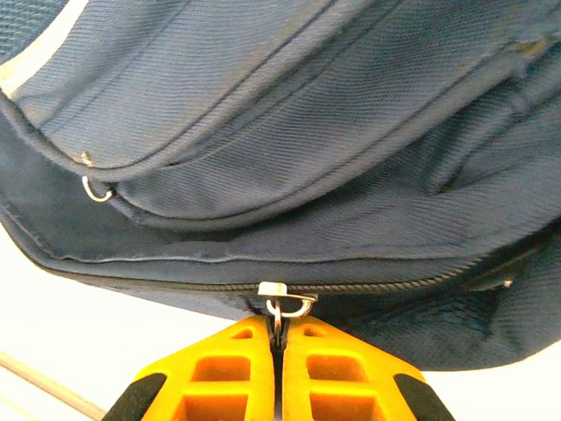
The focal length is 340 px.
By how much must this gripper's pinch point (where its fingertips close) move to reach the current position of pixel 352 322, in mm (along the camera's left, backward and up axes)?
(-20, -8, 2)

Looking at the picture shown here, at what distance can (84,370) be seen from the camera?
0.214 m

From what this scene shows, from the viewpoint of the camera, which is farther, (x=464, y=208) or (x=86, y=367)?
(x=86, y=367)

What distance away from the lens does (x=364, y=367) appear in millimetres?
66

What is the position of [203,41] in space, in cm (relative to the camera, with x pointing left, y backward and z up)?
(1.9, -8.4, 4.1)

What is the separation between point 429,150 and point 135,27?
0.082m

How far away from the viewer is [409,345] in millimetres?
95

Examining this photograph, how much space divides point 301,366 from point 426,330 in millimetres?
46

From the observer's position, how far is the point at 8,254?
0.711ft

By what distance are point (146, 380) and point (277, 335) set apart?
0.098 feet

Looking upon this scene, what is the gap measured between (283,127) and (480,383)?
0.132 metres

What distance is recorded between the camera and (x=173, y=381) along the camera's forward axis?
0.200ft

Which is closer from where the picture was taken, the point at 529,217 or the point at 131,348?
the point at 529,217

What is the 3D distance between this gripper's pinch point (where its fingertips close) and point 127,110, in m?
0.077

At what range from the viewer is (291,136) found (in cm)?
8.5

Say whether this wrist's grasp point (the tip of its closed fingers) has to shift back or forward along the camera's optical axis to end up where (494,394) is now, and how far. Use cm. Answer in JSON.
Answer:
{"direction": "forward", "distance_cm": 4.2}

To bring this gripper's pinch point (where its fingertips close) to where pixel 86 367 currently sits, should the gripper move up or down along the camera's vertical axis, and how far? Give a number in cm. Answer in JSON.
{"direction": "down", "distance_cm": 6.3}

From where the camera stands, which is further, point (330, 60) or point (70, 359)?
point (70, 359)

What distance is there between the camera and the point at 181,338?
183mm

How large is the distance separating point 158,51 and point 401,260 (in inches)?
3.23

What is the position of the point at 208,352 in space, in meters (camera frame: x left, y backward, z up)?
(0.015, -0.071, -0.030)

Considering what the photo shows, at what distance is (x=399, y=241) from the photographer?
0.083 meters

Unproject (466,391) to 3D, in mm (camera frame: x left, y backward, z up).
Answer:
(-76, -139, -75)

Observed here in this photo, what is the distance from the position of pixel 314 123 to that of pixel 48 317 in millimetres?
223

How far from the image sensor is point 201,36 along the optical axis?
0.276ft
